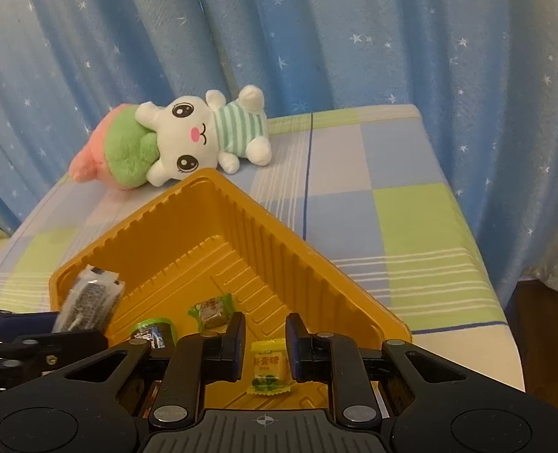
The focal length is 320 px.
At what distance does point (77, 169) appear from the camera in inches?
15.60

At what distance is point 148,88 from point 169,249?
510 millimetres

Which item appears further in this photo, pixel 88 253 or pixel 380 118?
pixel 380 118

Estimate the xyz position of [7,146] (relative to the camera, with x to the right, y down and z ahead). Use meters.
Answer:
(-0.847, -0.270, 0.725)

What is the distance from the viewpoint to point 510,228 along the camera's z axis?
0.662 m

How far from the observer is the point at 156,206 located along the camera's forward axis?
0.313m

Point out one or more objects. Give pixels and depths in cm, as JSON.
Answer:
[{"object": "dark green-capped sweet", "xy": [151, 331], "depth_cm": 25.0}, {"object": "green-wrapped candy", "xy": [214, 309], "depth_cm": 25.8}, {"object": "yellow candy", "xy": [268, 368], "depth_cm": 20.8}]

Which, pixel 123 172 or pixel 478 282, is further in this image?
pixel 123 172

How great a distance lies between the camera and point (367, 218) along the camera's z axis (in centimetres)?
31.4

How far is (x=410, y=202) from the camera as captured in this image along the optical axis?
0.317 metres

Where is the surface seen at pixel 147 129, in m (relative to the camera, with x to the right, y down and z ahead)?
(-0.192, -0.146, 0.436)

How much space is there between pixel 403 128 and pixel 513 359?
0.346 m

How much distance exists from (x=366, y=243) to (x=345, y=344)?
21.4 centimetres

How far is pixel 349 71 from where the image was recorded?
20.29 inches

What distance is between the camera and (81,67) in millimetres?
573

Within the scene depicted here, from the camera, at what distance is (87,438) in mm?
42

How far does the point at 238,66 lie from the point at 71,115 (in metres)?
0.458

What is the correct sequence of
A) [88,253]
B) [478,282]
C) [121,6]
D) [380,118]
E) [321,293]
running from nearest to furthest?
[321,293], [478,282], [88,253], [380,118], [121,6]
